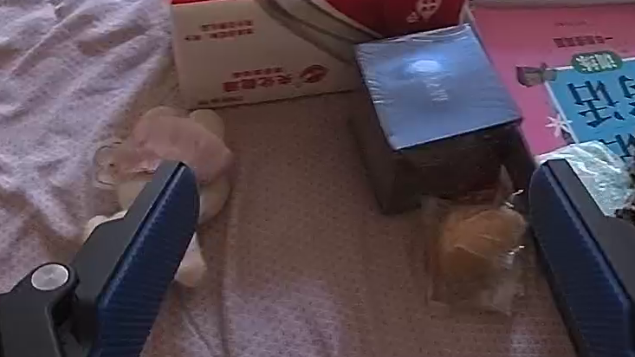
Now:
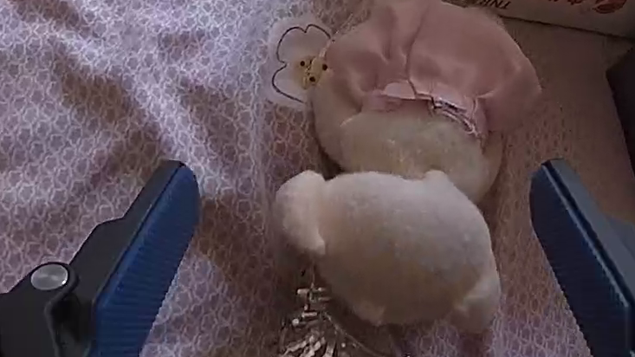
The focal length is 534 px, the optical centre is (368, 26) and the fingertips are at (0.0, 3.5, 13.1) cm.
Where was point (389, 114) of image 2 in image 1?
[135, 180]
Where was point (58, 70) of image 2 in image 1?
out of view
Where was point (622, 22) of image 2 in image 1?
[339, 81]
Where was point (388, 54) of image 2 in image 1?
[134, 150]
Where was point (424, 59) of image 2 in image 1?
[149, 150]
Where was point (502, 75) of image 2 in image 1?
[193, 149]
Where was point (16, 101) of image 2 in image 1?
out of view
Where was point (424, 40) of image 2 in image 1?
[151, 139]
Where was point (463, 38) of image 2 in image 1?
[172, 134]
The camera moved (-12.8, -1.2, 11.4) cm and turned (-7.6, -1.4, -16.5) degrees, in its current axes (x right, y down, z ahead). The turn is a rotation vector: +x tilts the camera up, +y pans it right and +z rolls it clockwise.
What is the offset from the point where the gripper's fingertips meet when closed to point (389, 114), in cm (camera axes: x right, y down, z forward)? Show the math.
Match in image 1: (135, 180)
Lens distortion: too large to triangulate
Depth: about 13.1 cm
Right of the camera = (x - centre x) * depth / focal length = (389 - 368) * 13.1 / 534 = 0.5 cm
Down from the camera = (y - centre y) * depth / focal length = (114 - 26) * 13.1 / 534 = 2.2 cm
Offset = (right, down, depth) - fingertips = (0.5, 2.2, 13.1) - (0.0, 3.5, 13.1) = (0.5, -1.3, 0.0) cm
Would closing now pinch that exact spot? maybe
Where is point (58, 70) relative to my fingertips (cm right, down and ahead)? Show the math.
Match in image 1: out of view, so can't triangulate
Depth: about 12.7 cm
Right of the camera: about -8.4 cm
Down from the camera: about 1.2 cm
Offset = (right, down, depth) - fingertips = (-8.4, 1.2, 12.7) - (0.0, 3.5, 13.1) = (-8.4, -2.3, -0.4) cm
Would closing now pinch that exact spot? no
